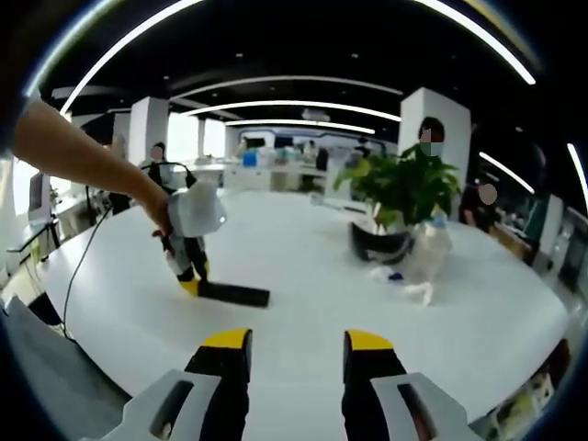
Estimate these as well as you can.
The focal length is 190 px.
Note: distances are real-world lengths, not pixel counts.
Question: How far is the spot at pixel [331, 338] to the spot at pixel [440, 279]? Round it.
Answer: That's roughly 0.4 m.

Question: Which sits closer to the camera, the spot at pixel [440, 279] or the spot at pixel [242, 98], in this frame?
Answer: Should be the spot at pixel [440, 279].

Question: How much farther than the spot at pixel [379, 110] is the spot at pixel [219, 131] from the camera? Round it.
Answer: 1.0 m behind.

Question: How far off is the spot at pixel [197, 103] from whoever took this picture? Round it.
Answer: Maybe 3.7 m.

Question: Depth of the spot at pixel [308, 104] from the viewer? Round it.
Answer: The camera is 4.0 m from the spot at pixel [308, 104].

Question: So how far is the spot at pixel [379, 110] from the spot at pixel [308, 104]? Round it.
Answer: Best guess: 1.8 m.

